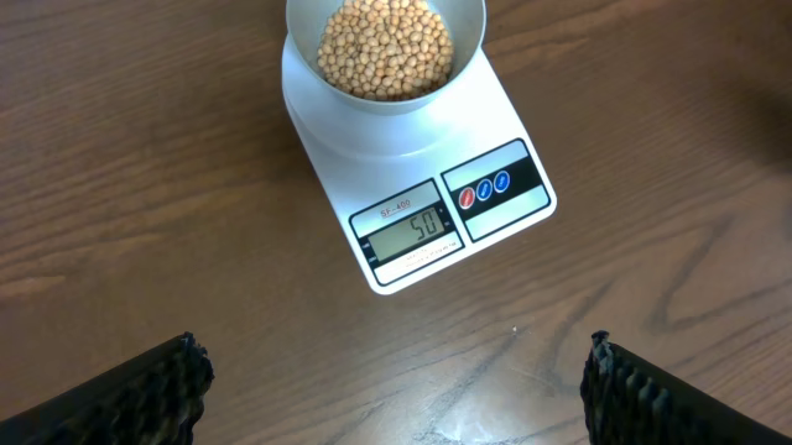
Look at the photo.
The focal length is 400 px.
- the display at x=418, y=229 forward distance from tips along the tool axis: 0.18 metres
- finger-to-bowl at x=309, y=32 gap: 0.23 metres
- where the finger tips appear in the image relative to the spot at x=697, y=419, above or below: above
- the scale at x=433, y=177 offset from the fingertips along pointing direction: 0.20 metres
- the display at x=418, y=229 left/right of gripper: right
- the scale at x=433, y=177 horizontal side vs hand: right
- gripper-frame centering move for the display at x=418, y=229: 0.01 metres to the right, 0.06 metres down
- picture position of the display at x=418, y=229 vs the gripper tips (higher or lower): higher
